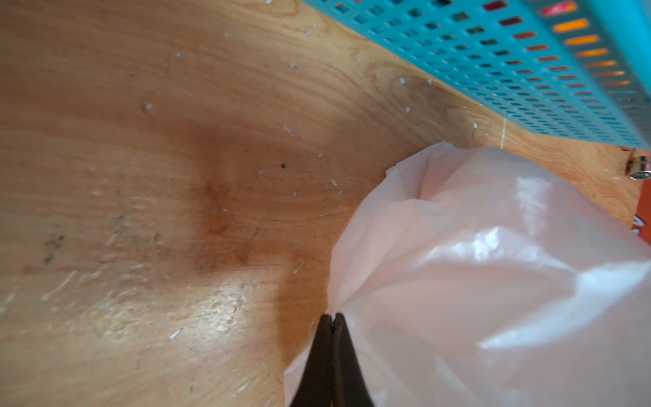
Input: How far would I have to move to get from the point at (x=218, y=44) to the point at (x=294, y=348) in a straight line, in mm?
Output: Roughly 163 millimetres in a straight line.
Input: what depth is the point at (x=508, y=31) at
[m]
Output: It's 0.087 metres away.
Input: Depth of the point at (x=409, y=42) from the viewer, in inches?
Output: I'd say 4.8 inches.
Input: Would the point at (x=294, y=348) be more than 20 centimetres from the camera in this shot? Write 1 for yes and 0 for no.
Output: 0
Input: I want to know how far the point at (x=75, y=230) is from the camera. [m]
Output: Approximately 0.091 metres.
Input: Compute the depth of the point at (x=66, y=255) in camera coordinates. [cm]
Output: Roughly 9.1 centimetres from the viewpoint.
